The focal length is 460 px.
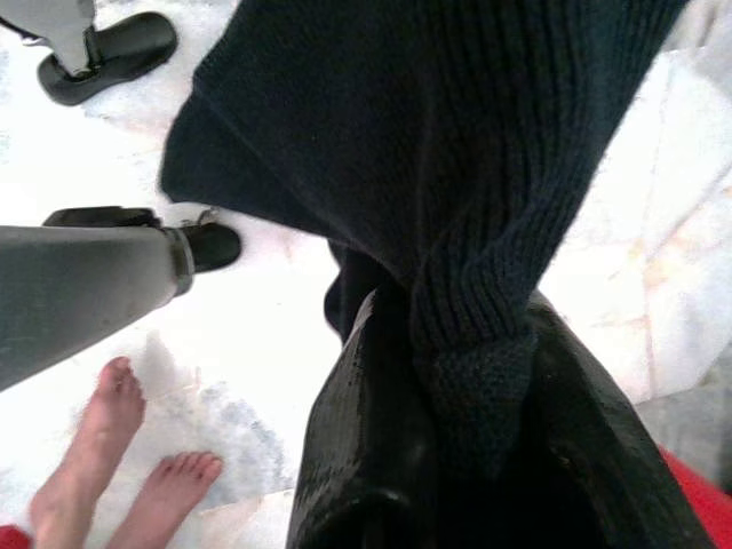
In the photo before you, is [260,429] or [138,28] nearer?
[138,28]

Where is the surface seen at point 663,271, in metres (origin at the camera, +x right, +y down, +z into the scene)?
(0.517, 0.001, 0.800)

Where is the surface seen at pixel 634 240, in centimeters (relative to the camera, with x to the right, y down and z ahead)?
(45.4, -5.1, 78.1)

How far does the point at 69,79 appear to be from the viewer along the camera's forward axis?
594mm

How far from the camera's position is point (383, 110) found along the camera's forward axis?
0.067 meters

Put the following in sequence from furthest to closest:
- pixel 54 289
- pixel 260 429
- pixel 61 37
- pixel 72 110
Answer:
pixel 260 429 > pixel 72 110 > pixel 61 37 > pixel 54 289

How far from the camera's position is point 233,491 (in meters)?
0.777

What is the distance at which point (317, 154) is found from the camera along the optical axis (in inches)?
3.20

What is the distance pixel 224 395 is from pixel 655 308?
0.751 metres

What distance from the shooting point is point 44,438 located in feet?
2.300

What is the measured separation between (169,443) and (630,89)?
31.77 inches

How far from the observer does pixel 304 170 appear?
85 mm

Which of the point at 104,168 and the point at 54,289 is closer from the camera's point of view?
the point at 54,289

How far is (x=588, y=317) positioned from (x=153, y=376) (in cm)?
71.5

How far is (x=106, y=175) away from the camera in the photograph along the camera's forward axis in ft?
2.125

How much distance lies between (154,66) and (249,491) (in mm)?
681

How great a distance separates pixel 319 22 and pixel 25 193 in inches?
28.81

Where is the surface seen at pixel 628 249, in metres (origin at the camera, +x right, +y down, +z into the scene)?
(0.445, -0.036, 0.782)

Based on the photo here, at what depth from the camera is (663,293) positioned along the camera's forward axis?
806 millimetres

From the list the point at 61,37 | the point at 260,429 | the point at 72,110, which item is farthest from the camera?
the point at 260,429

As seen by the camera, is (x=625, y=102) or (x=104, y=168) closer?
(x=625, y=102)

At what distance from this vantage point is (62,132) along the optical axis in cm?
62.9

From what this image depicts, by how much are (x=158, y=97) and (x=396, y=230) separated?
2.268ft
